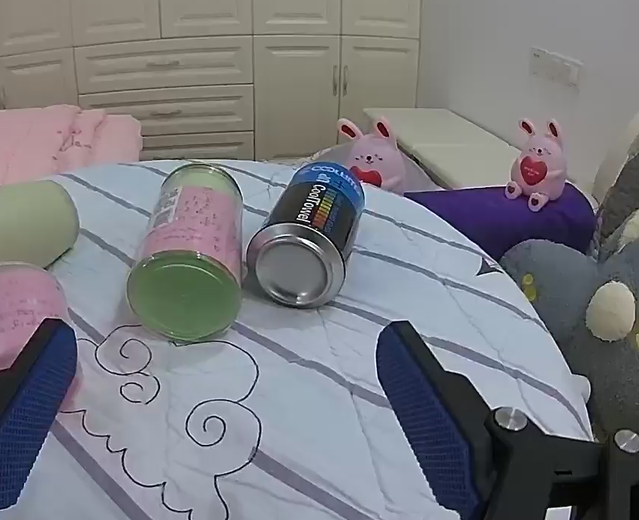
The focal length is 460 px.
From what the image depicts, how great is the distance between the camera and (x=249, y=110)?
195.3 centimetres

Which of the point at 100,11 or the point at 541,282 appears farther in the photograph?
the point at 100,11

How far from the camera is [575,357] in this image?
64.9 centimetres

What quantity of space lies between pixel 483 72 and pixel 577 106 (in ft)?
1.665

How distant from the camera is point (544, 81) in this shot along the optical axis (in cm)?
121.5

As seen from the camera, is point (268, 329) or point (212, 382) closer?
point (212, 382)

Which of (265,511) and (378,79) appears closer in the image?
(265,511)

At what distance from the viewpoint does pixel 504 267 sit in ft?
2.488

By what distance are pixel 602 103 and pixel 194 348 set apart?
1.191 metres

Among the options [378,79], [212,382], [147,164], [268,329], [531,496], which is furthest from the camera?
[378,79]

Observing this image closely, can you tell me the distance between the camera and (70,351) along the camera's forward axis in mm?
104

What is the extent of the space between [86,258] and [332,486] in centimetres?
25.3

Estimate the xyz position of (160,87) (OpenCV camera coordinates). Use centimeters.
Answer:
(-66.7, -73.7, 180.2)

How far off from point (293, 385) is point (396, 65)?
202.6 centimetres

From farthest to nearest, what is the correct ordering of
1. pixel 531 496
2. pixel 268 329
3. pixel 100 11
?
pixel 100 11
pixel 268 329
pixel 531 496

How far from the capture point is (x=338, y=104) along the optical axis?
2.030 m

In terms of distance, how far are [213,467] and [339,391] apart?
7.8 centimetres

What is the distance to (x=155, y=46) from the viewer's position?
5.597 feet

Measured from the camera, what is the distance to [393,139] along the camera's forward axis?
688 millimetres

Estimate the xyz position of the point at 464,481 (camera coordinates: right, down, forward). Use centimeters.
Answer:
(2.7, 3.9, 7.3)

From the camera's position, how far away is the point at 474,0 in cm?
145.3

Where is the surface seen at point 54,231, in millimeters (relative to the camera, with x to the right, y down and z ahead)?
(-192, -17, 299)

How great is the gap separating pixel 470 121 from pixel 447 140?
0.331 metres
